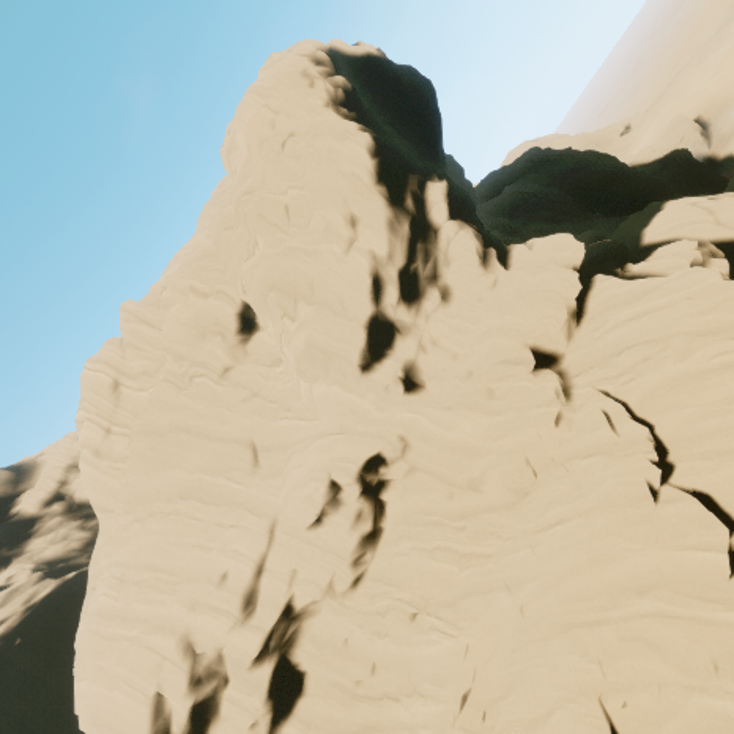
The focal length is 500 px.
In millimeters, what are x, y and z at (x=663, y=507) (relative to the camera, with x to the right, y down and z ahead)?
(9678, 4518, 16001)

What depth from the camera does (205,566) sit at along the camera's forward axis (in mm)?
27880

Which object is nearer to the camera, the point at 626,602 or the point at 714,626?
the point at 714,626

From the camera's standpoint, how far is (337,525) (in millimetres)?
25638

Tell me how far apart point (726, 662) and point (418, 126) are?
2749cm

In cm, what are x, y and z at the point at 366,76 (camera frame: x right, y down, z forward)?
(-3, -1791, 2940)

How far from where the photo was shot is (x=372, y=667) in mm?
26530

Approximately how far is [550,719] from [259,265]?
72.7 ft

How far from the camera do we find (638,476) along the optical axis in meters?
16.8

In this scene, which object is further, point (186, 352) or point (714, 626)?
point (186, 352)

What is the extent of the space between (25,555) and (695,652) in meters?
88.9

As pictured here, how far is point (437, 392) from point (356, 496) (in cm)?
636

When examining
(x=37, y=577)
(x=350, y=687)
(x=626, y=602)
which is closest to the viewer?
(x=626, y=602)

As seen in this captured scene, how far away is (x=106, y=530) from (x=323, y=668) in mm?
18105

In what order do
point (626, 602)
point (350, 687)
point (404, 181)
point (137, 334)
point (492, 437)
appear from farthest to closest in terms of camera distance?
1. point (137, 334)
2. point (350, 687)
3. point (404, 181)
4. point (492, 437)
5. point (626, 602)

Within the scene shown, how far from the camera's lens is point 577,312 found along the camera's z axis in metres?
22.3

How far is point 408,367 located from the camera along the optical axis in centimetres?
2460

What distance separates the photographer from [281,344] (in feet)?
87.2

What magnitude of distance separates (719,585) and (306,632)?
19310mm

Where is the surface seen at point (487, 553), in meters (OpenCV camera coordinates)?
(5.27, 7.88, 22.15)

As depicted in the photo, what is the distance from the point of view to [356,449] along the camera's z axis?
24.4 meters

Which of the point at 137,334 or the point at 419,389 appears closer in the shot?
the point at 419,389

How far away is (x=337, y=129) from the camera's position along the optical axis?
23169 mm
